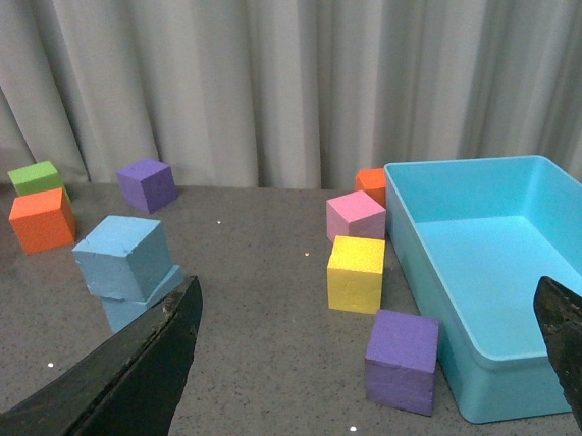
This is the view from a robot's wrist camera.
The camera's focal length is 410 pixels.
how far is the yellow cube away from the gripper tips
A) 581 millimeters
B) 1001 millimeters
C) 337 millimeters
C
